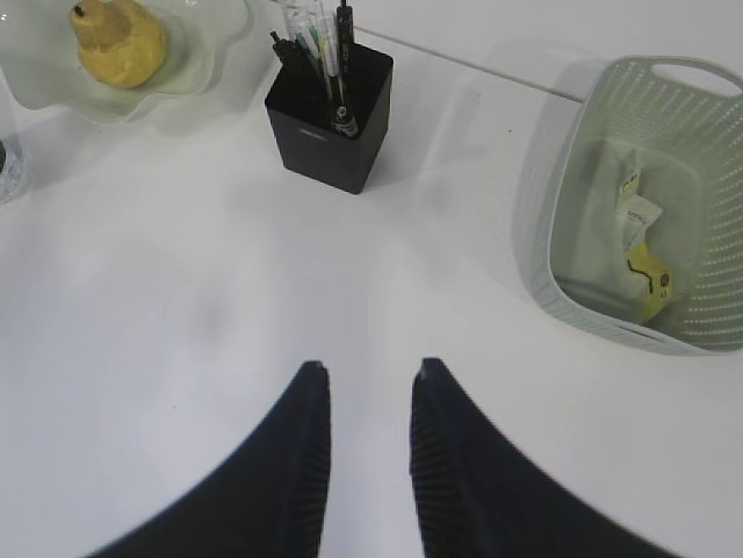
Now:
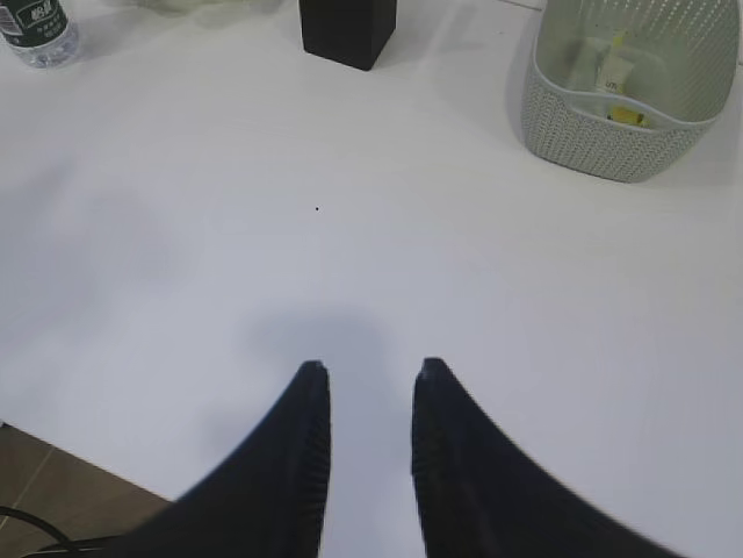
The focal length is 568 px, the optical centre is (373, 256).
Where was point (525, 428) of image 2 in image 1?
out of view
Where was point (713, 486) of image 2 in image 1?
out of view
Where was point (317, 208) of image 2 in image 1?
hidden
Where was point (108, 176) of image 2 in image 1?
[80, 350]
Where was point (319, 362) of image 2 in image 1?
on the gripper
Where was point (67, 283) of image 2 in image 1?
[53, 489]
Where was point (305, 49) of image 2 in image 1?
[286, 167]
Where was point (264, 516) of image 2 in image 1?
on the gripper
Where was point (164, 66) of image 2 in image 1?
[127, 193]
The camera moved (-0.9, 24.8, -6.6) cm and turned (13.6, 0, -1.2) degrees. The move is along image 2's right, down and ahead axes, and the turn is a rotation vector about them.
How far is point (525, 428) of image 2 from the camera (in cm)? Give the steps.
Same point in image 1: out of view, so can't triangulate
Depth ≈ 39.4 cm
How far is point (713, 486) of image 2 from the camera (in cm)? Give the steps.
Same point in image 1: out of view, so can't triangulate
Depth ≈ 37.7 cm
